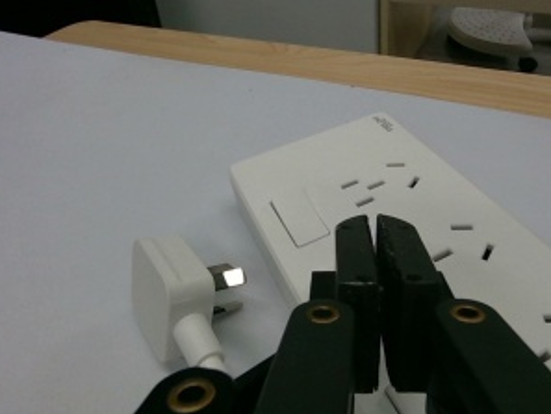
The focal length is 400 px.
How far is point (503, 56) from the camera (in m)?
1.518
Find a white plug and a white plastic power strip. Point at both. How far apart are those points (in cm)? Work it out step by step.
White plug: at (175, 284), depth ≈ 12.4 cm
White plastic power strip: at (360, 169), depth ≈ 17.6 cm
Gap across the image ≈ 7.4 cm
Depth gap = 17.6 - 12.4 = 5.2 cm
Straight-line distance = sqrt(gap across the image^2 + depth gap^2) = sqrt(7.4^2 + 5.2^2) = 9.0 cm
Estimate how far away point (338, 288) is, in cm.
7.7
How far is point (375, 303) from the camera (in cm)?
7.7
